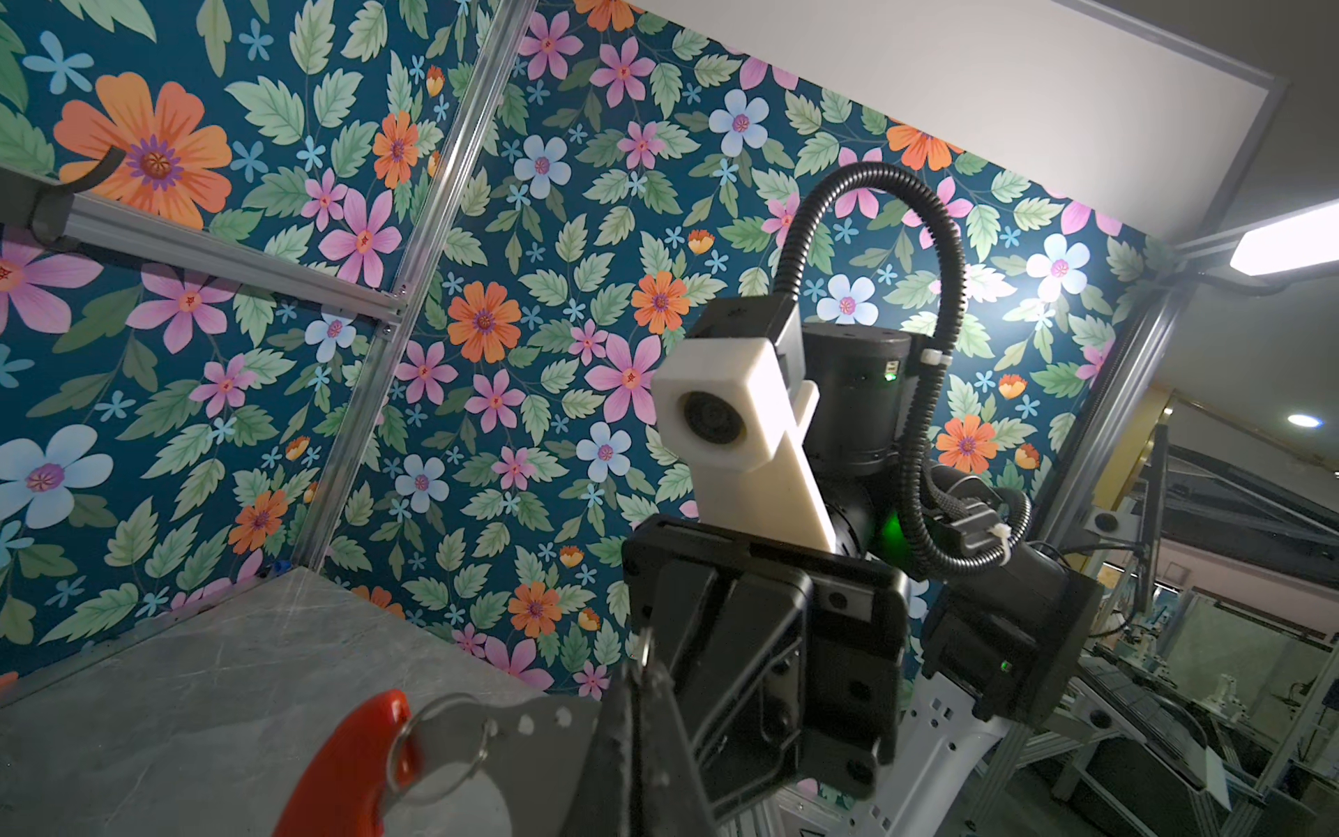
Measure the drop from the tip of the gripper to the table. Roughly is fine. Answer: 40 cm
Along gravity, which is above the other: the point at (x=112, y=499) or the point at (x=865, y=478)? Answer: the point at (x=865, y=478)
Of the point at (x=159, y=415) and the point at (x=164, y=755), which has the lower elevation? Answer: the point at (x=164, y=755)
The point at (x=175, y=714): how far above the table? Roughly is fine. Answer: 0 cm
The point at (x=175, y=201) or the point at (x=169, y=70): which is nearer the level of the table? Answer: the point at (x=175, y=201)
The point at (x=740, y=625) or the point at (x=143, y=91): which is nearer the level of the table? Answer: the point at (x=740, y=625)
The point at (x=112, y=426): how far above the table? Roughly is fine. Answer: 22 cm
